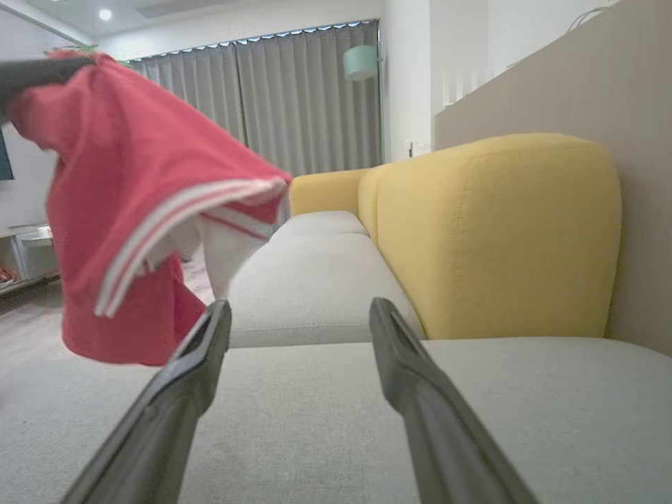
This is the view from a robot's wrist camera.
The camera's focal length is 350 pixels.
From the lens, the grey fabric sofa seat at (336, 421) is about 37 cm away.
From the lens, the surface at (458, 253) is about 64 cm away.
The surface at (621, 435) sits 34 cm from the camera.
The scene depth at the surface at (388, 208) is 127 cm.
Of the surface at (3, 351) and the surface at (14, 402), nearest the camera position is the surface at (14, 402).
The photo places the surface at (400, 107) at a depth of 249 cm.
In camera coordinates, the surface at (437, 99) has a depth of 176 cm.
